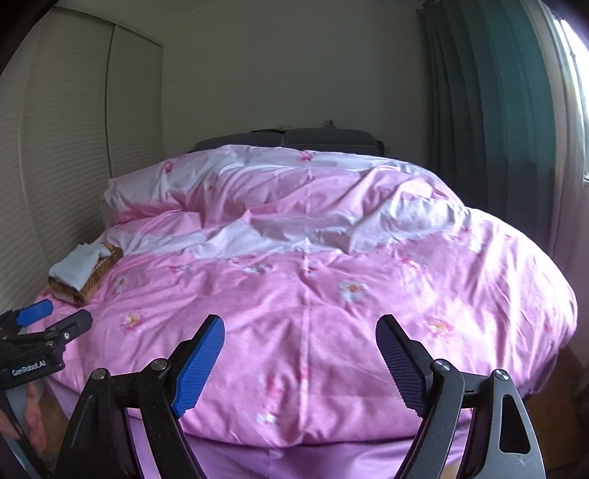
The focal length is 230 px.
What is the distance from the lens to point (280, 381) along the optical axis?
12.25 inches

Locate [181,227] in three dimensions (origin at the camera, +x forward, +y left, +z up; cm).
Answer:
(72.9, 38.4, 4.6)

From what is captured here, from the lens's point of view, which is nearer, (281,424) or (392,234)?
(281,424)

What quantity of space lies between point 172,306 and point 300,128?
2198 mm

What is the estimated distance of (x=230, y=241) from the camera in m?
0.660

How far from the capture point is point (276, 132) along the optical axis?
1.991m

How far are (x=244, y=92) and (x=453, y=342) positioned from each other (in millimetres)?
2529

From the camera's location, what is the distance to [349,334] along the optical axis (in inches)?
14.44

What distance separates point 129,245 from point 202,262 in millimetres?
337

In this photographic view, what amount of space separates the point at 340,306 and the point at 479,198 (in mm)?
1667

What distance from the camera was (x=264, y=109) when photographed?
6.910 ft

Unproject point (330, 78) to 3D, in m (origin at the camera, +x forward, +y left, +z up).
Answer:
(1.955, -0.357, 1.649)

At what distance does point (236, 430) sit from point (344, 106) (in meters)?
2.544

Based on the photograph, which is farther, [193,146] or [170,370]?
[193,146]

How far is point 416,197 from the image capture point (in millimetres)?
633

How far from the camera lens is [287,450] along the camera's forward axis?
0.252m

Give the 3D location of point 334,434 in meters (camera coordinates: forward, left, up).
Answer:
(0.251, -0.057, -0.285)

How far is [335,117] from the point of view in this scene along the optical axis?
2142 mm

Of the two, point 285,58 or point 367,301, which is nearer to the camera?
point 367,301

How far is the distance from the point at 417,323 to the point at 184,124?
2.656 metres

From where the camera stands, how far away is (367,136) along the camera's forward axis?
2.021 meters

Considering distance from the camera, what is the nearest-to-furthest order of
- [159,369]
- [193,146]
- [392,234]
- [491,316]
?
[159,369] < [491,316] < [392,234] < [193,146]

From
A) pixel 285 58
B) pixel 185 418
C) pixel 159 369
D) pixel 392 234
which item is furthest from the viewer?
pixel 285 58
